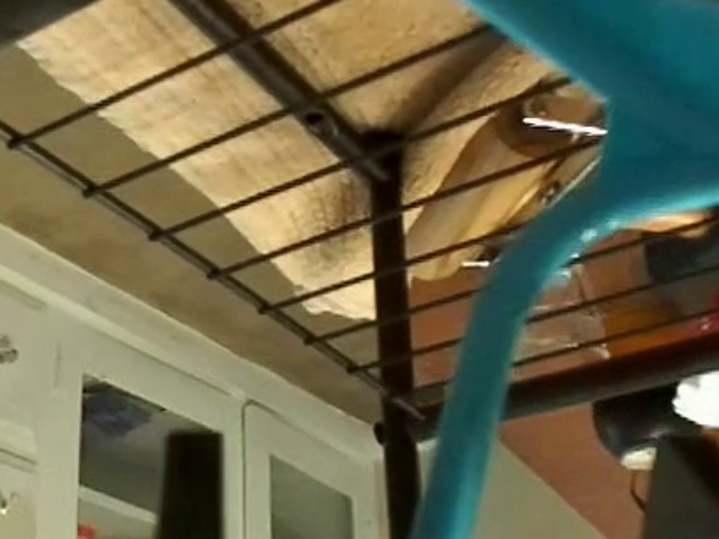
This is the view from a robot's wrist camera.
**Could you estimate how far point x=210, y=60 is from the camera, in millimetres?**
478 millimetres

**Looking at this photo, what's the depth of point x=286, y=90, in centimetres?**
52 centimetres

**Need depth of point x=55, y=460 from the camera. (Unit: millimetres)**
2078 millimetres

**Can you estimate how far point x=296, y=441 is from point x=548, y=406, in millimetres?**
2350 millimetres

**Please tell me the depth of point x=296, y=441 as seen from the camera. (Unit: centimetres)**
283 centimetres

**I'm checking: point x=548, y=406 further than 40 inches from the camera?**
nope

